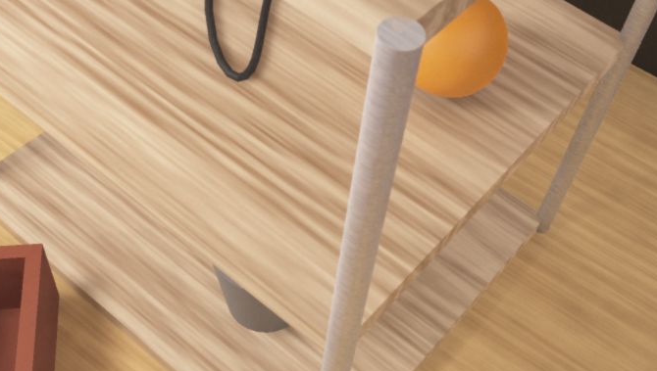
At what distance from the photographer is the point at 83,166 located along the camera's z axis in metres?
0.766

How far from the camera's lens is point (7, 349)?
0.671m

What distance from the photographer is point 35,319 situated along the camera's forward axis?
60.9cm

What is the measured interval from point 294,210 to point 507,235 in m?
0.319

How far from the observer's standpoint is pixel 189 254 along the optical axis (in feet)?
2.364

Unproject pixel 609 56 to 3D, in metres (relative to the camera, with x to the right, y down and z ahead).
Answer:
(0.190, -0.088, 0.589)

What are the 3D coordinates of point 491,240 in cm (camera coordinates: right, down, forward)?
(14.1, 4.7, 75.2)

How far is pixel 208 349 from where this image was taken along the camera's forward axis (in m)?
0.670

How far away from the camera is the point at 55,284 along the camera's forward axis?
0.691m

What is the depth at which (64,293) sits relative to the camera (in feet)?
2.325

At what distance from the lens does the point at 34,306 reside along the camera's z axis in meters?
0.615

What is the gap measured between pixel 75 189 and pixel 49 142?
0.192 feet

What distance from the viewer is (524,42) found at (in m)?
0.591

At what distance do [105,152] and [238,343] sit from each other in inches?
8.97

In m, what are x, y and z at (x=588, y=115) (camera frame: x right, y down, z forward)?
(0.197, -0.053, 0.659)
